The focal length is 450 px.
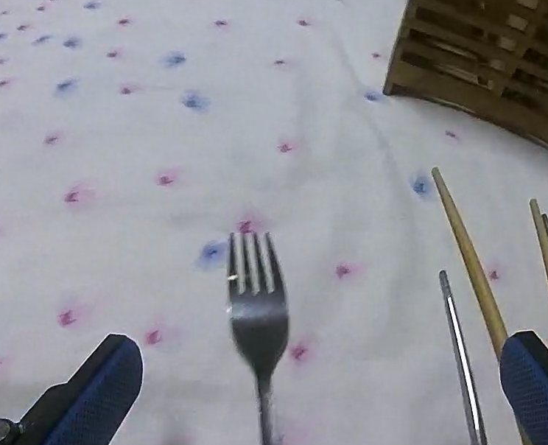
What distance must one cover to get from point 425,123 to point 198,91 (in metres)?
0.136

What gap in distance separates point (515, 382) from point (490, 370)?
0.292 ft

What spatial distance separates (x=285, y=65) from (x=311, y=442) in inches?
8.50

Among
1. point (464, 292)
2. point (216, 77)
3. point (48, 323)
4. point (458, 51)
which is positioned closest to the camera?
point (48, 323)

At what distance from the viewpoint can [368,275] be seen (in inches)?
7.81

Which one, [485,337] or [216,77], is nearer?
[485,337]

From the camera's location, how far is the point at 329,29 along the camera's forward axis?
305 mm

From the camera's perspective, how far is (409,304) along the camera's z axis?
0.192m

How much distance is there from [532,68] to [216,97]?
7.32 inches

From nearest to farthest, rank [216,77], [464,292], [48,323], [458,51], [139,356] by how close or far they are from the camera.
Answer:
[139,356], [48,323], [464,292], [458,51], [216,77]

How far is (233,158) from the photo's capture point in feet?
0.747

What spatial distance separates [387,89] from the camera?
0.270m

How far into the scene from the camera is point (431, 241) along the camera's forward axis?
0.212 m

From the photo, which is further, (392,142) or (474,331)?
(392,142)

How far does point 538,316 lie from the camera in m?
0.193

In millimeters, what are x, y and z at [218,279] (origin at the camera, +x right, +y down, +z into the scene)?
(-24, 24, 190)

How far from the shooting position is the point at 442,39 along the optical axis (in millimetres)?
233

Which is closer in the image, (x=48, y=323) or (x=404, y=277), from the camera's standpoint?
(x=48, y=323)

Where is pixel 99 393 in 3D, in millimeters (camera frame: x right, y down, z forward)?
(-40, 38, 93)

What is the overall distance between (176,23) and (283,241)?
18.6cm

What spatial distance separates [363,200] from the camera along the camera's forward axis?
0.221 m

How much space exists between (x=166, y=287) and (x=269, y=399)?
0.204ft

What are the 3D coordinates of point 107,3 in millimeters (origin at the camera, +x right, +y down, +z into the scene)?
(-130, -164, 302)
